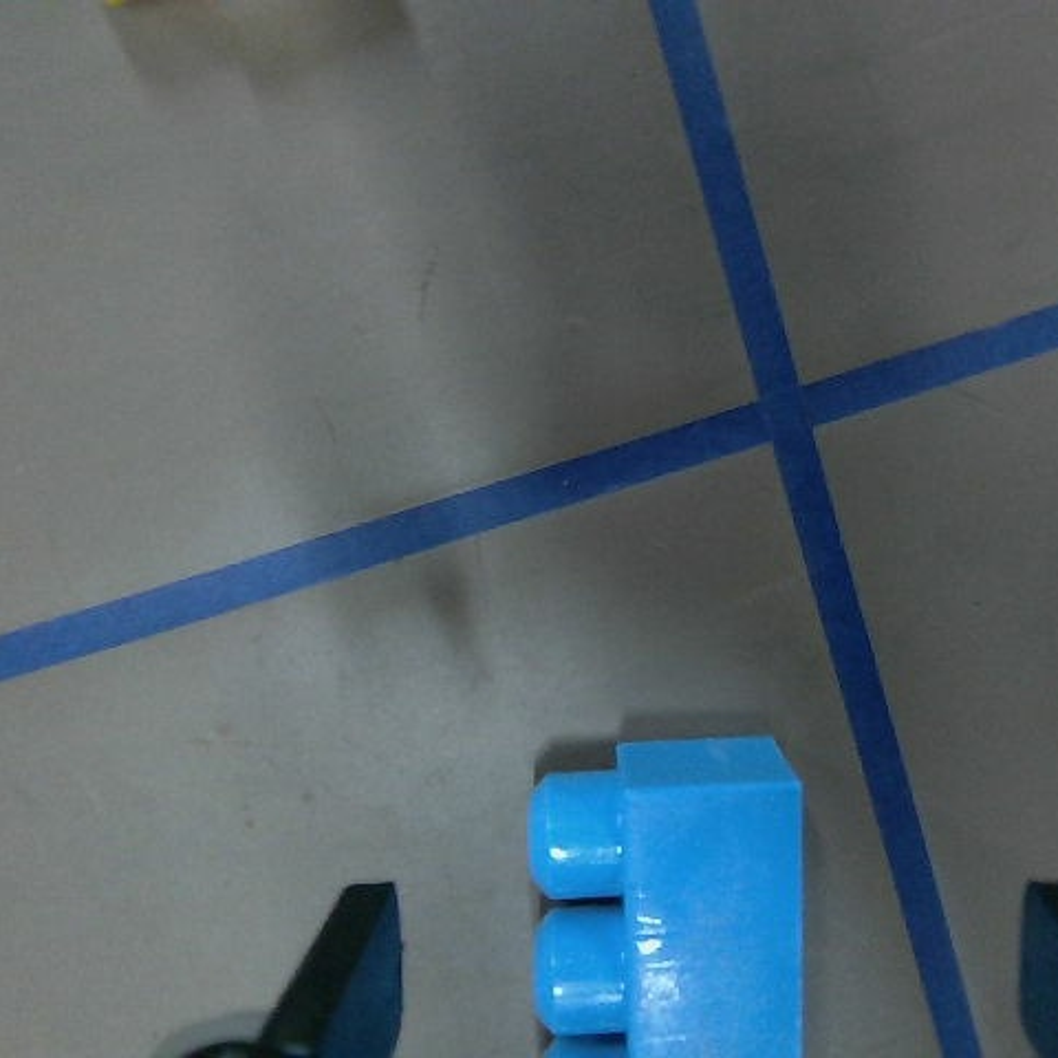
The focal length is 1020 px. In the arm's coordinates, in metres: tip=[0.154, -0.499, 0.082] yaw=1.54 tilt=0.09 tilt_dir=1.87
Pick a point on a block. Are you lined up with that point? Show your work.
Block: at (684, 838)
Spot straight below the gripper: (679, 790)
Offset right in the image ≈ 0.001 m
Offset up in the image ≈ -0.011 m
Image right, in the arm's axes = (cos(yaw), sin(yaw)) = (cos(1.54), sin(1.54)) = (0.031, 1.000)
Image up, in the arm's axes = (-sin(yaw), cos(yaw)) = (-1.000, 0.031)
Move = offset right × image right + offset up × image up = 0.001 × (0.031, 1.000) + (-0.011) × (-1.000, 0.031) = (0.011, 0.001) m
New position = tip + move = (0.154, -0.499) + (0.011, 0.001) = (0.165, -0.498) m
Distance to move = √(0.011² + 0.001²) = 0.011 m
Lined up (within 0.02 m)? 0.011 < 0.02, so yes
